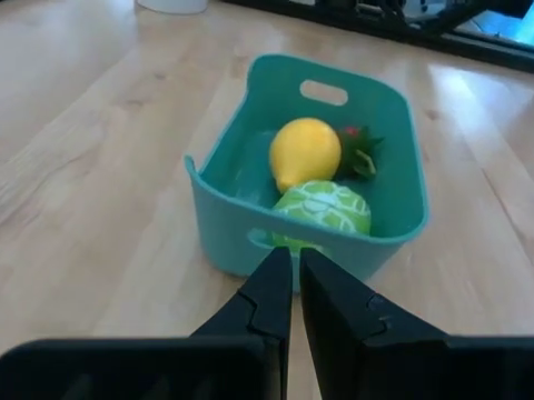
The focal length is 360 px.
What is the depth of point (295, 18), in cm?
51.4
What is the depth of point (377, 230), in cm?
18.9
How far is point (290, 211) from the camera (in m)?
0.167
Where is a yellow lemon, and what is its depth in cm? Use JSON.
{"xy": [305, 148], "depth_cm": 20.7}
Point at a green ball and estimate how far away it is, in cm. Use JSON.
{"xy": [318, 201], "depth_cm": 16.9}
